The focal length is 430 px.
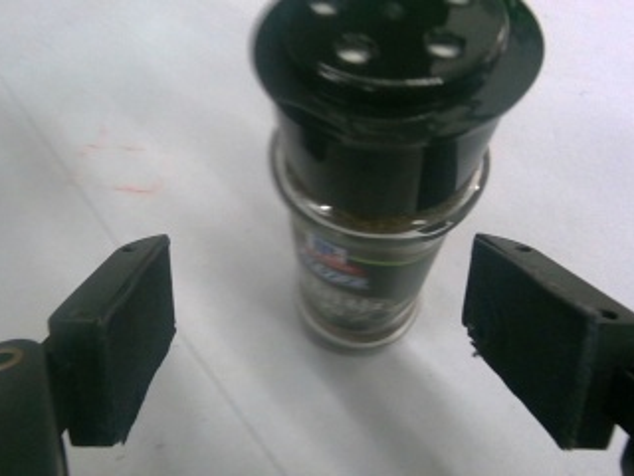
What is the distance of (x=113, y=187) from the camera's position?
0.179m

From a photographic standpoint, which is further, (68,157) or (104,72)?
(104,72)

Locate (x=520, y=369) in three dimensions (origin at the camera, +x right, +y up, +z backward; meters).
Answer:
(0.038, -0.025, -0.085)

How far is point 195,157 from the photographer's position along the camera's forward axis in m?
0.186

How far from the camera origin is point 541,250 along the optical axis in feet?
0.524

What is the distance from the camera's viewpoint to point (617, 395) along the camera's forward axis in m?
0.070

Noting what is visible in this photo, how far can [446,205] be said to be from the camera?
0.255ft

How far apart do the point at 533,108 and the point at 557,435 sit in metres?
0.157

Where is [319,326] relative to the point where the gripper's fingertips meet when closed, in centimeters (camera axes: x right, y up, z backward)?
(0.2, -2.1, -2.3)

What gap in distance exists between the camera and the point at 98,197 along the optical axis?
17.7cm

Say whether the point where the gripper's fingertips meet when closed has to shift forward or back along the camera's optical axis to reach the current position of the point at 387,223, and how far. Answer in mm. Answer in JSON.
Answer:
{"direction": "back", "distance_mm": 36}

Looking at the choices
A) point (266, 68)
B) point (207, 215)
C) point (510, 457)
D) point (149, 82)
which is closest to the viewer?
point (266, 68)

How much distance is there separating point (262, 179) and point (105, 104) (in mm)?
95

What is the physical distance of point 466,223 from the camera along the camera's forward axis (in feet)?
0.545

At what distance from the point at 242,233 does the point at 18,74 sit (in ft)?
0.547

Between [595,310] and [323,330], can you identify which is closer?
[595,310]

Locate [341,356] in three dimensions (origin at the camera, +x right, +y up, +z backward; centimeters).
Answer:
(0.8, -3.9, -14.3)

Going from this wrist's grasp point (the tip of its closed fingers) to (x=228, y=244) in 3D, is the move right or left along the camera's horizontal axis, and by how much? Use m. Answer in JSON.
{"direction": "left", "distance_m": 0.033}

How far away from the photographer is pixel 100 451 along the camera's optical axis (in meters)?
0.128

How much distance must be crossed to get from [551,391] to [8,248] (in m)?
0.190

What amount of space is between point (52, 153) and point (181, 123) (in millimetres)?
62

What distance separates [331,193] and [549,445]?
0.355ft

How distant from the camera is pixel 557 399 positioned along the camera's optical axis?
0.249ft

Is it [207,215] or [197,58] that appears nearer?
[207,215]

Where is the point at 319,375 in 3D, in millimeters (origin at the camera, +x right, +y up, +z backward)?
(1, -44, -139)

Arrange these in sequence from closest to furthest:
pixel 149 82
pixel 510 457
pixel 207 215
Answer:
pixel 510 457 → pixel 207 215 → pixel 149 82

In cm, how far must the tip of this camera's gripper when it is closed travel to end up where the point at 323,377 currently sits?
4.7
